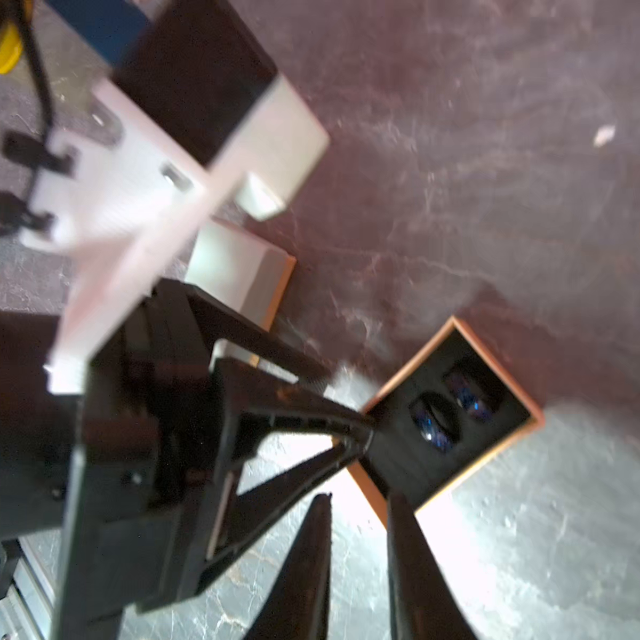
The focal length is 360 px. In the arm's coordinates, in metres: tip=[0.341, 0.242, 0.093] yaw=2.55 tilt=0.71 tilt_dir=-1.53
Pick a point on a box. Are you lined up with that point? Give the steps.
Box: at (404, 463)
Going straight down, the gripper lands at: (424, 454)
Gap right in the picture: about -0.009 m
Gap up in the picture: about -0.004 m
Picture right, in the arm's axes = (cos(yaw), sin(yaw)) = (cos(2.55), sin(2.55)) = (-0.830, 0.558)
Picture up, in the arm's axes = (-sin(yaw), cos(yaw)) = (-0.558, -0.830)
Move = gap right * picture right + gap up * picture up = -0.009 * (-0.830, 0.558) + (-0.004) * (-0.558, -0.830) = (0.010, -0.002) m
New position = tip + move = (0.341, 0.242) + (0.010, -0.002) = (0.351, 0.240) m
Length of the move = sqrt(0.010^2 + (-0.002)^2) = 0.010 m
Lined up (within 0.02 m)? 0.010 < 0.02, so yes
